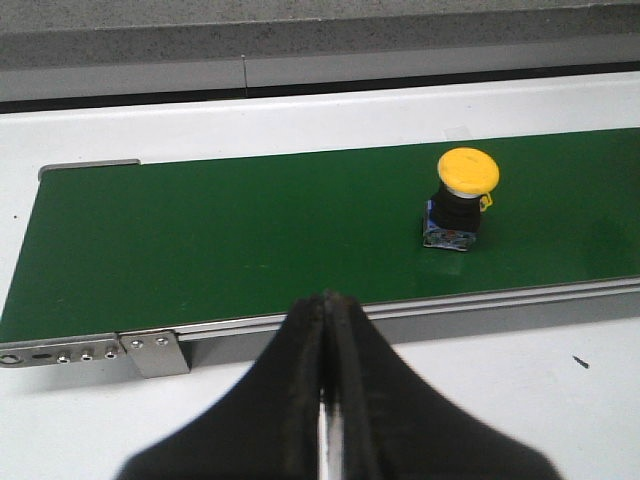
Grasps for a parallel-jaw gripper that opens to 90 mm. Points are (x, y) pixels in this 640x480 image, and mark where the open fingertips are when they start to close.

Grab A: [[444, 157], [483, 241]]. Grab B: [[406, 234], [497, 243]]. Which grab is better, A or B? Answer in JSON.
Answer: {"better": "A", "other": "misses"}

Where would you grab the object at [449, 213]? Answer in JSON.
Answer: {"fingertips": [[415, 192], [500, 202]]}

